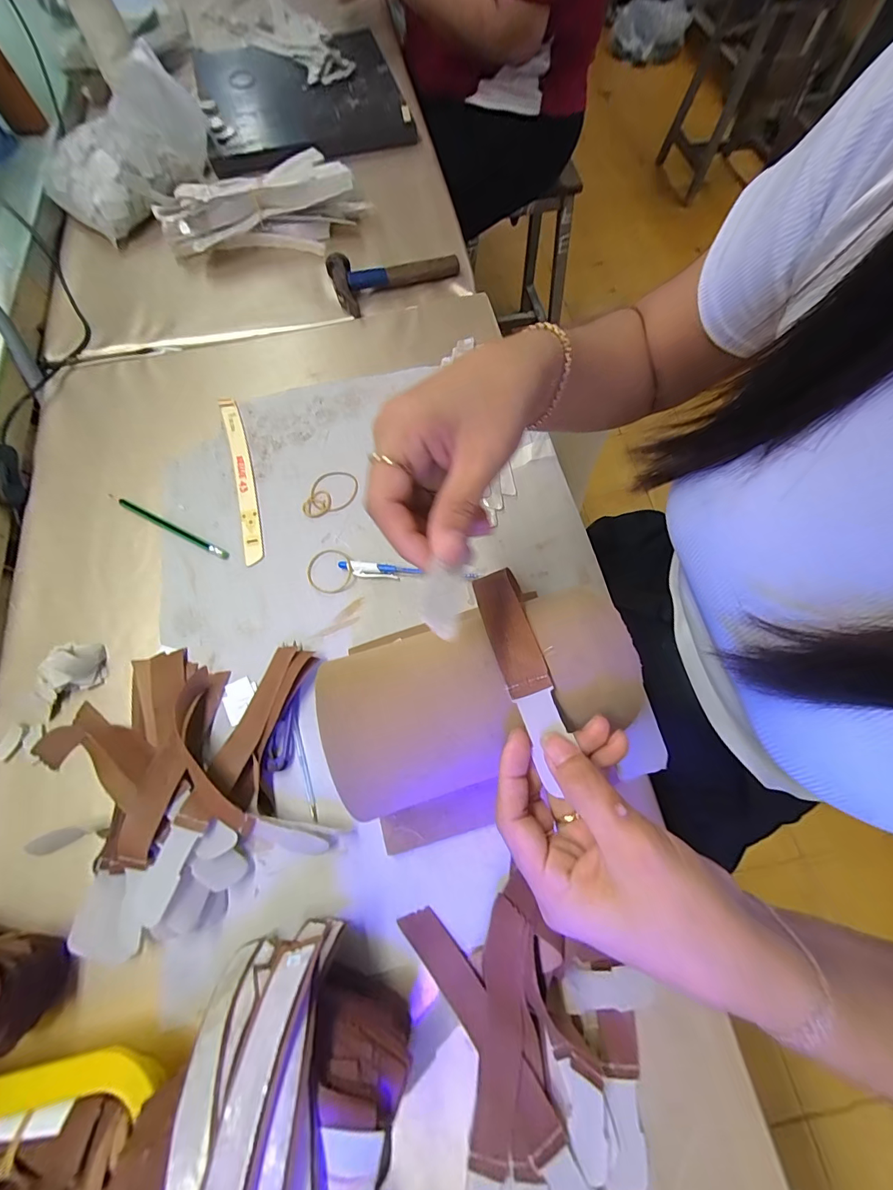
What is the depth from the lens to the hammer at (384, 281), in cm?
51.9
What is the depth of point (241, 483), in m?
0.42
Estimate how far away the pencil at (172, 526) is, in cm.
40.7
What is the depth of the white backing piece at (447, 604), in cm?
18.6
